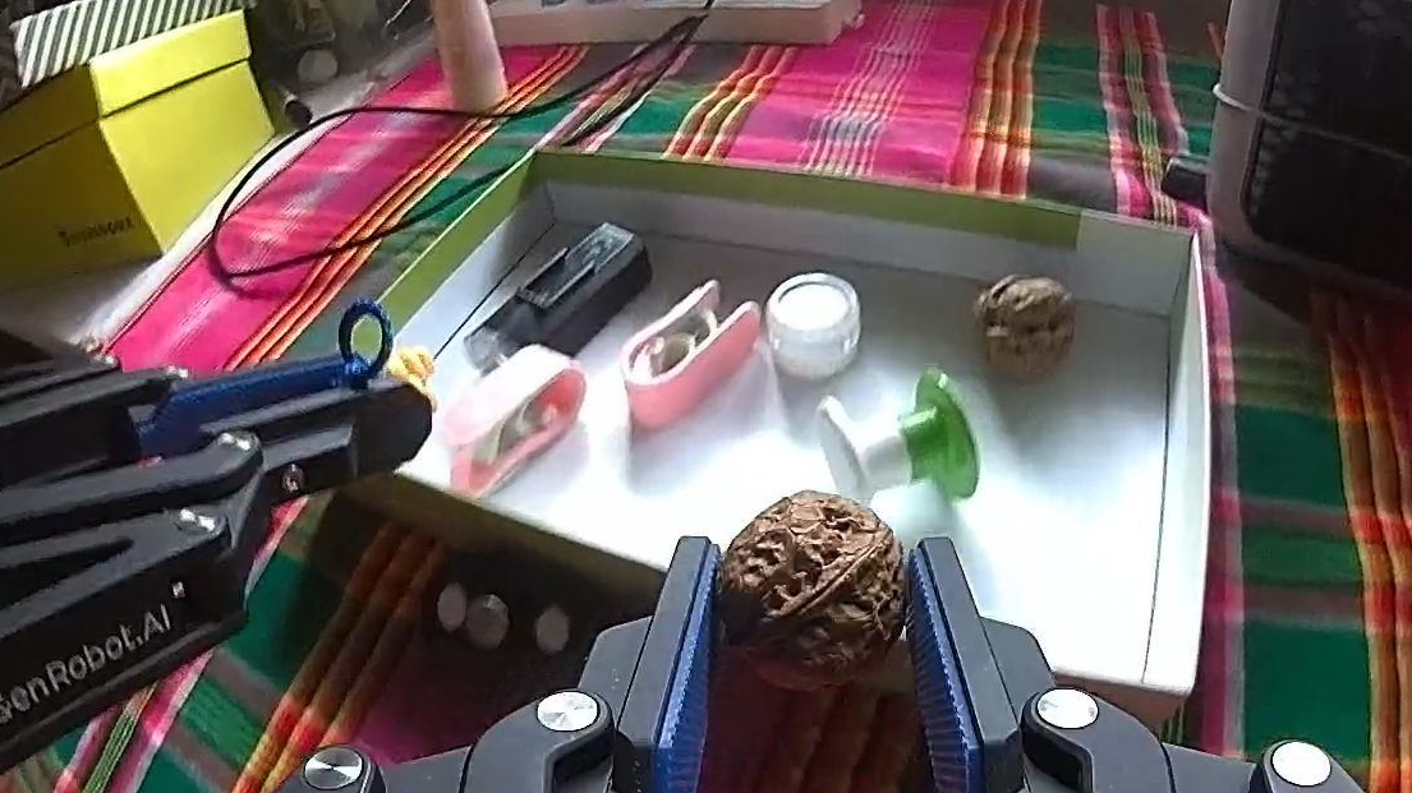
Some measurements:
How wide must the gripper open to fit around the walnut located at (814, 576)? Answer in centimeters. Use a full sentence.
The width across the walnut located at (814, 576) works out to 2.8 cm.
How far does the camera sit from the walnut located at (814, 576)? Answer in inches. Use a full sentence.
Measured from the camera, the walnut located at (814, 576) is 4.1 in away.
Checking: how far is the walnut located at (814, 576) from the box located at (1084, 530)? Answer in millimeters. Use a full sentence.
Measured point to point, the walnut located at (814, 576) and the box located at (1084, 530) are 110 mm apart.
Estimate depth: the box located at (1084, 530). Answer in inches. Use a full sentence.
The box located at (1084, 530) appears at a camera distance of 7.5 in.
